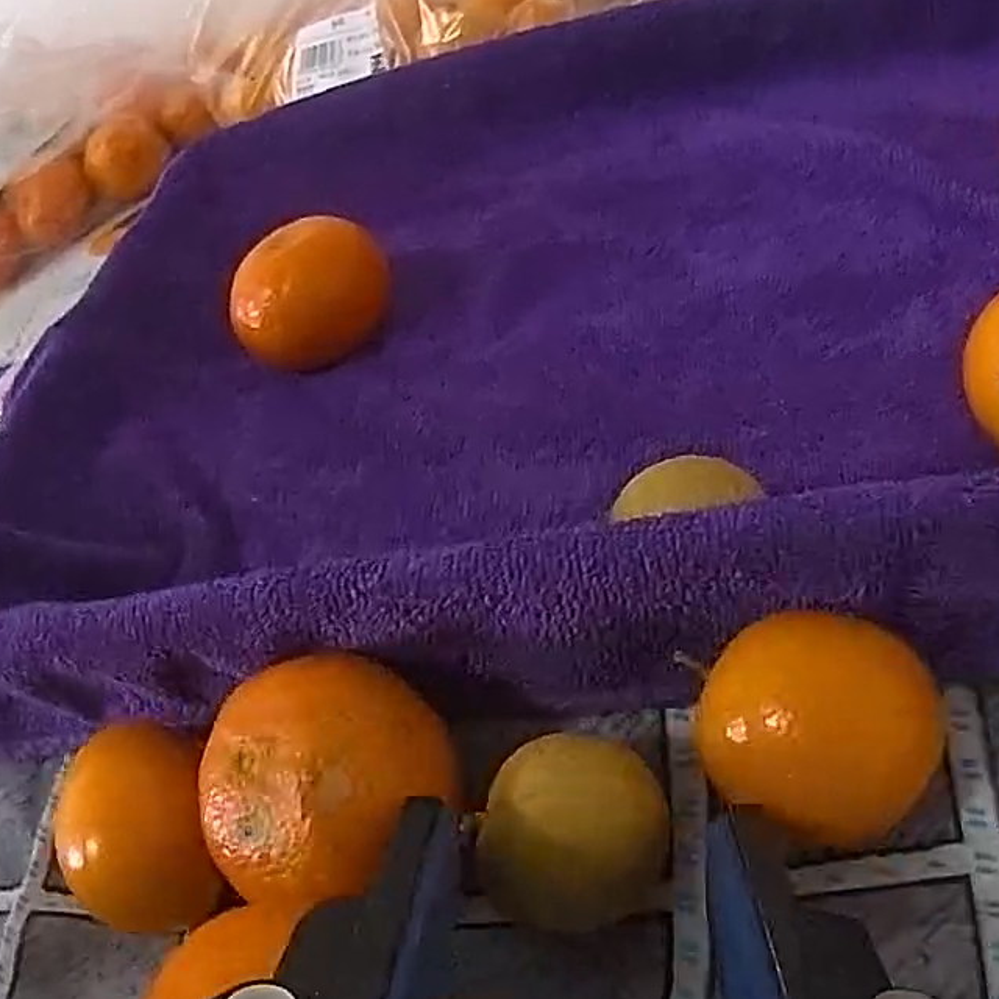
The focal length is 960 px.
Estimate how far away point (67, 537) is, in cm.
19.1
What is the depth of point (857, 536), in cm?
11.7
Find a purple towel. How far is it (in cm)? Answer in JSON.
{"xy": [721, 258], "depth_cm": 20.7}
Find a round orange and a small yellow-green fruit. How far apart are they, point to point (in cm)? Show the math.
Round orange: pixel (823, 726), depth ≈ 11.4 cm
Small yellow-green fruit: pixel (573, 835), depth ≈ 11.6 cm
Difference across the image ≈ 3.3 cm
Depth difference = 11.6 - 11.4 = 0.2 cm
Distance = √(difference across the image² + depth difference²) = √(3.3² + 0.2²) = 3.3 cm
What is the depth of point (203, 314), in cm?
24.5
